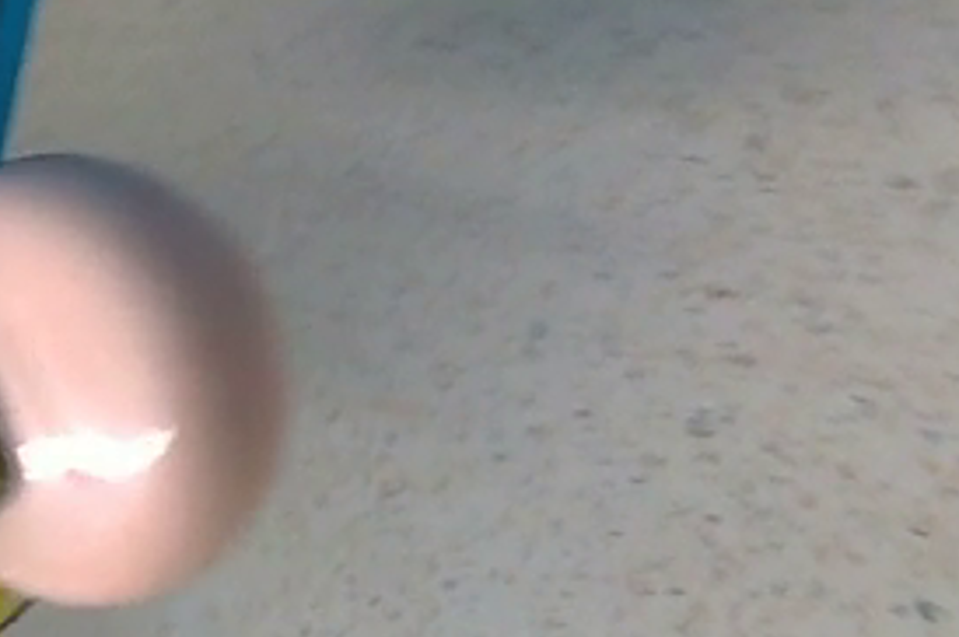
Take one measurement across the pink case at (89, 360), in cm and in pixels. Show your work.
True size ≈ 4.6 cm
Edge pixels: (15, 163), (174, 585)
Size in the image = √((174 - 15)² + (585 - 163)²) = 451 px
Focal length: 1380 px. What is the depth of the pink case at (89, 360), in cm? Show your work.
Distance from the camera = focal length × true size / size in the image = 1380 × 4.6 / 451 = 14.1 cm
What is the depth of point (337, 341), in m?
0.450
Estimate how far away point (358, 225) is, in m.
0.455
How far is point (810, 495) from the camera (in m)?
0.313
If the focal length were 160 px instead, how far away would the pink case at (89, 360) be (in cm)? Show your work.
Distance from the camera = focal length × true size / size in the image = 160 × 4.6 / 451 = 1.6 cm
